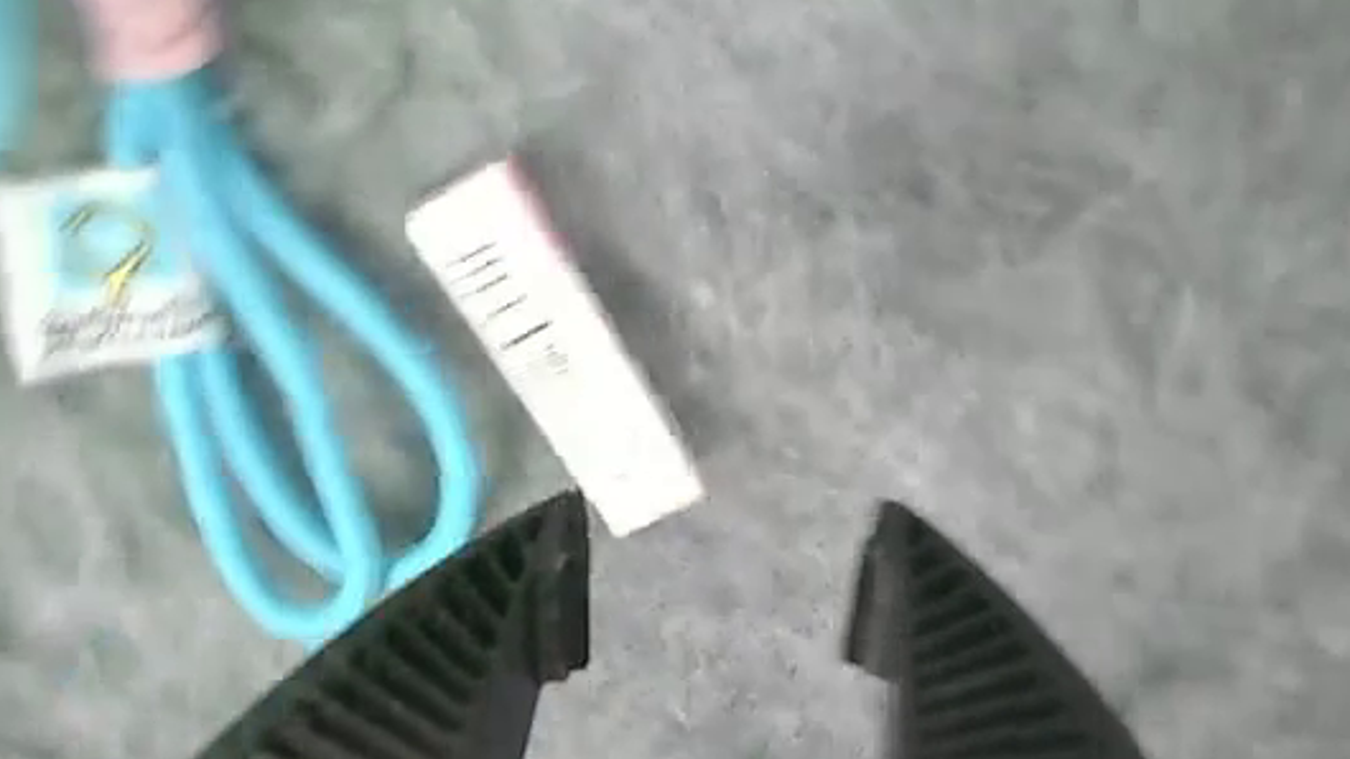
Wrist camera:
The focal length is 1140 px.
What's the camera's distance to the small white-and-pink eraser? Answer in inches. Say it as you would aloud.
seven inches
